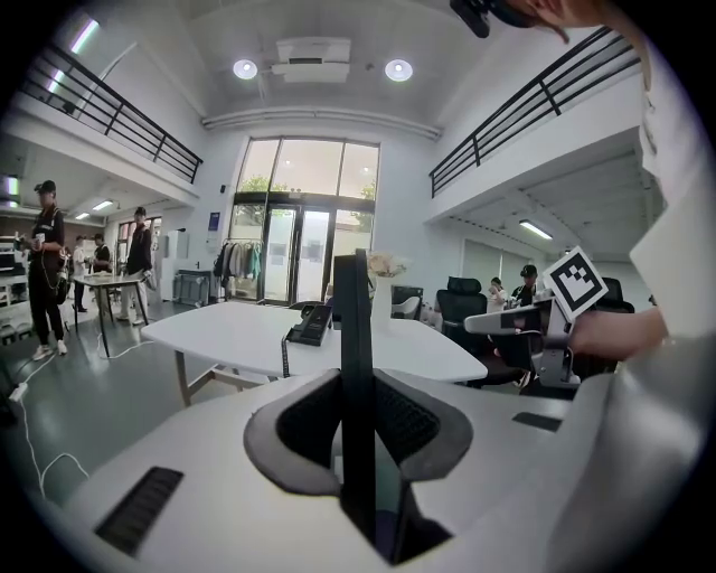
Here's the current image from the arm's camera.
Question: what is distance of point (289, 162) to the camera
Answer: Point (289, 162) sits about 3.58 m away.

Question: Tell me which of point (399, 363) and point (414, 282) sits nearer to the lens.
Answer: Going with point (399, 363).

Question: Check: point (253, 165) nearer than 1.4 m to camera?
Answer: no

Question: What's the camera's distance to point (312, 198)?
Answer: Close to 3.64 m.

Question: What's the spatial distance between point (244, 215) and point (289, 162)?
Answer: About 1.74 m apart.

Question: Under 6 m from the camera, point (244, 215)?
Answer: yes

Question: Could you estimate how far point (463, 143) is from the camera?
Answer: I'd estimate 2.25 m.

